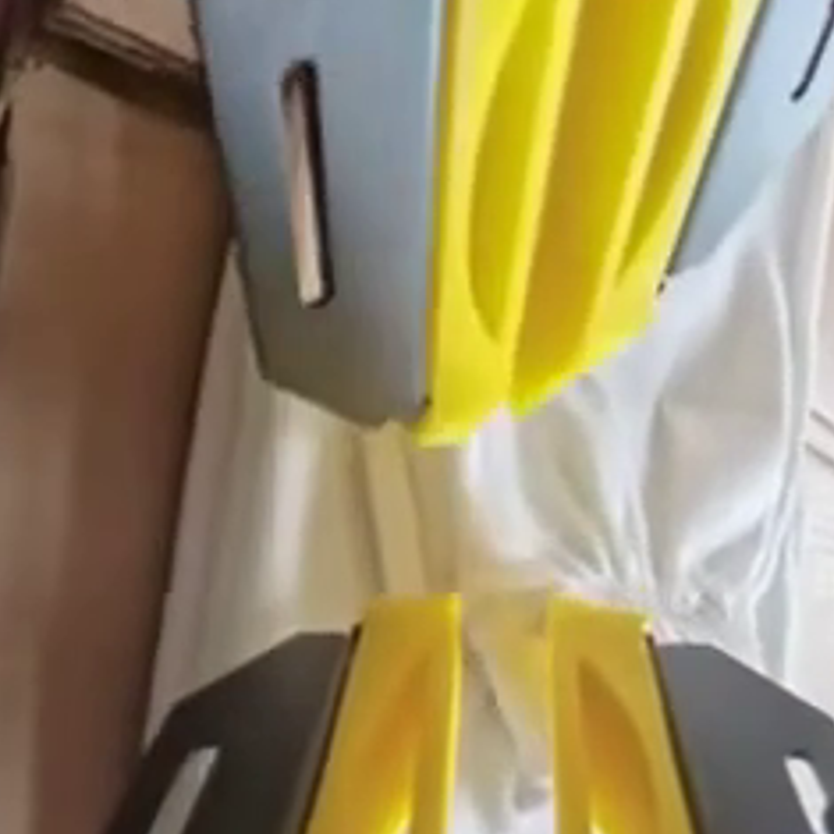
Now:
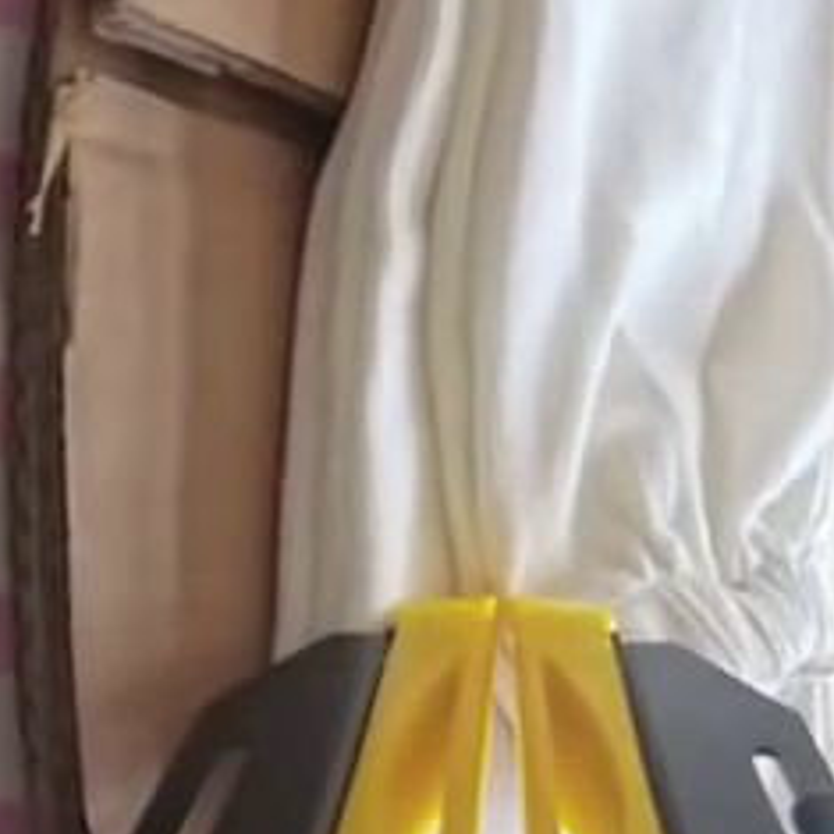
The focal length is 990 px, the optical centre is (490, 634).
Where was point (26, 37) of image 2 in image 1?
out of view
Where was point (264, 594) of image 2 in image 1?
[159, 552]
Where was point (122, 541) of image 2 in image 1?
[20, 479]
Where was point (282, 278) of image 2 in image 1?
[204, 263]
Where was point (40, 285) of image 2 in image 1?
out of view
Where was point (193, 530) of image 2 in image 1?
[92, 481]
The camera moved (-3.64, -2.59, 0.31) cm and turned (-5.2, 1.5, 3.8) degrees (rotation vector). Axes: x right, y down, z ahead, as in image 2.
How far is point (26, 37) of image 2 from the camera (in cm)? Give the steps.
Same point in image 1: out of view, so can't triangulate
Estimated depth ≈ 18.0 cm
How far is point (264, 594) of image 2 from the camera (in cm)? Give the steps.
Same point in image 1: (159, 552)
Lens distortion: too large to triangulate
Estimated depth ≈ 22.7 cm
